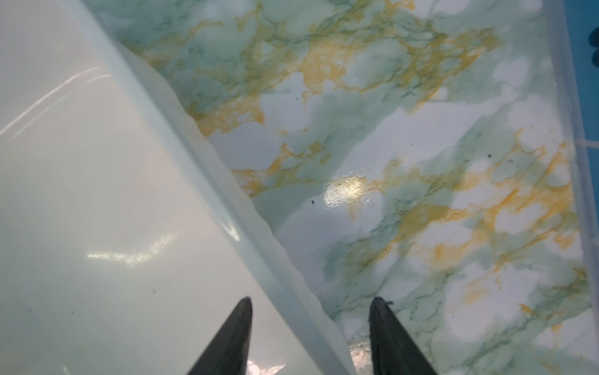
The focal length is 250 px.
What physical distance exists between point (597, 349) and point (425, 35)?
0.205 meters

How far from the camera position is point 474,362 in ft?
0.501

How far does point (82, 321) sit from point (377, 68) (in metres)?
0.202

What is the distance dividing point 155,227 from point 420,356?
13.5cm

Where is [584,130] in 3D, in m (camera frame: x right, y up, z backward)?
(0.164, 0.031, -0.136)

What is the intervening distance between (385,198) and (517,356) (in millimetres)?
121

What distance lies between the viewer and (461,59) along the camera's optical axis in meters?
0.131

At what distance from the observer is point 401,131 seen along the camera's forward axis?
13.6 cm

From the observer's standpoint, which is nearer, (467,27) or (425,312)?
(467,27)

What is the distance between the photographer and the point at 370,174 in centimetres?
13.9

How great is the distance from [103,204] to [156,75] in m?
0.071

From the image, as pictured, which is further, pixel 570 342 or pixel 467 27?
pixel 570 342

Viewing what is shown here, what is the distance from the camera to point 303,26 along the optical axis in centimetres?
13.0

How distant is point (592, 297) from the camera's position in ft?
0.487

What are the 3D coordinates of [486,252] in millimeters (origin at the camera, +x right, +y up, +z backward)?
(108, -35, -144)

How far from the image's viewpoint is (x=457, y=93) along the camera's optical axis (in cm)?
13.3

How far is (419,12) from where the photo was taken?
0.128 metres

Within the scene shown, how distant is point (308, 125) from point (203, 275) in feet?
0.320

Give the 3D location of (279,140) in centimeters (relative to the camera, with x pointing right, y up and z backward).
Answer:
(-1.0, 2.5, -13.7)

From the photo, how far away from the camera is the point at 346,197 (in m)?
0.140
